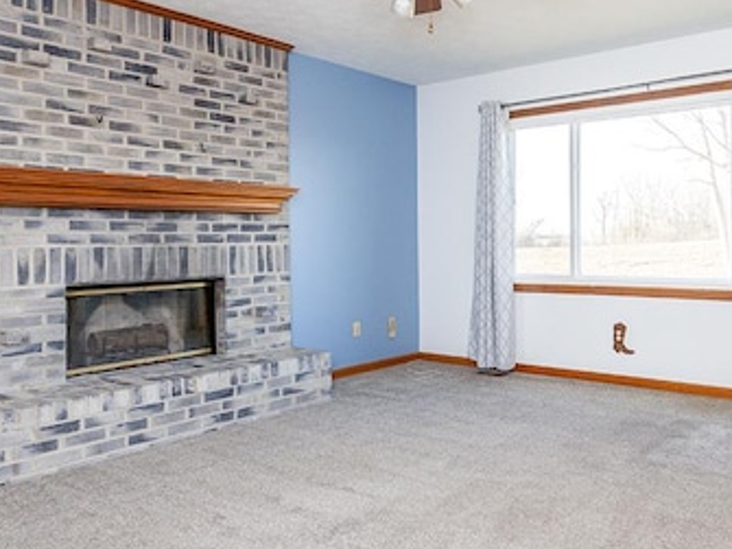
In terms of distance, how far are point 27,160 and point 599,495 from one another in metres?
3.29

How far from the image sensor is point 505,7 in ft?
12.8

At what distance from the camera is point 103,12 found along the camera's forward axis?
4.09 metres

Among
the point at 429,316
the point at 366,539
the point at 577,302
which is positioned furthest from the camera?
the point at 429,316

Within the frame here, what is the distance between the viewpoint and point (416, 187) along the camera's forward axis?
241 inches

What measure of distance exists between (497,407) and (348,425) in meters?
0.98

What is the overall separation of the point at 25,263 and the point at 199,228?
1.03 metres

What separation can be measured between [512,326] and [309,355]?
5.49 feet

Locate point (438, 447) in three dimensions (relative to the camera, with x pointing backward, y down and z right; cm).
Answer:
(-364, 92, 40)

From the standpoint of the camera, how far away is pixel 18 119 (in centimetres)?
381

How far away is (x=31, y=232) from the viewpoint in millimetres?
3867

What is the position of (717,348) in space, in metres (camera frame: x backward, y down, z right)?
(-4.35, 0.51, 2.41)

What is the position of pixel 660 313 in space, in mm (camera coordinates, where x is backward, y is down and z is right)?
(-4629, 287, 2126)

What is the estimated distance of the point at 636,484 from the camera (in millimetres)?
2922

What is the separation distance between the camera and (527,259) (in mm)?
5500

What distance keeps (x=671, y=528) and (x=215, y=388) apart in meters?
2.67

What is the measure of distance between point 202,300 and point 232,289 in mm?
203

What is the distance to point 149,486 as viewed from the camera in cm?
331

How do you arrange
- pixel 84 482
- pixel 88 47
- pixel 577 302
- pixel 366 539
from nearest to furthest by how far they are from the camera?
pixel 366 539 → pixel 84 482 → pixel 88 47 → pixel 577 302

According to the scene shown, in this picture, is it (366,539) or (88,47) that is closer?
(366,539)

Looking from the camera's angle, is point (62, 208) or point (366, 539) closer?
point (366, 539)

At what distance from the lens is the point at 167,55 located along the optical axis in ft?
14.4

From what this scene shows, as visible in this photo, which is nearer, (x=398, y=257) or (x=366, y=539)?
(x=366, y=539)
